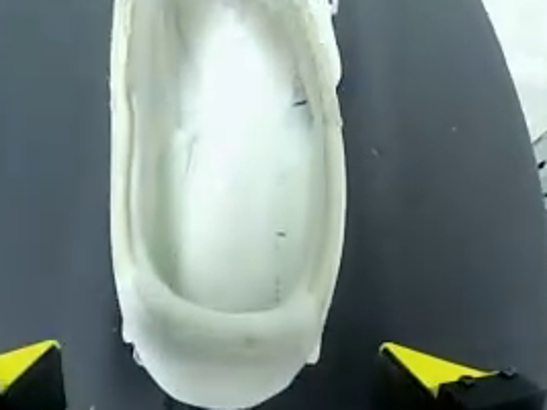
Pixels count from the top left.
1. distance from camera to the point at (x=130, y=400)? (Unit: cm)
about 18.3 centimetres
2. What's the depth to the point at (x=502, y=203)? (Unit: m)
about 0.232 metres
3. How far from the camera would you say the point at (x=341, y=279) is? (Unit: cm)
about 21.0 centimetres
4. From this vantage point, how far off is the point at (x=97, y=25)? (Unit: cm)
about 24.7 centimetres
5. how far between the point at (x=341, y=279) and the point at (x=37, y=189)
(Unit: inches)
about 6.6 inches
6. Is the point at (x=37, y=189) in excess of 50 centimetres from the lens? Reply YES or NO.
NO
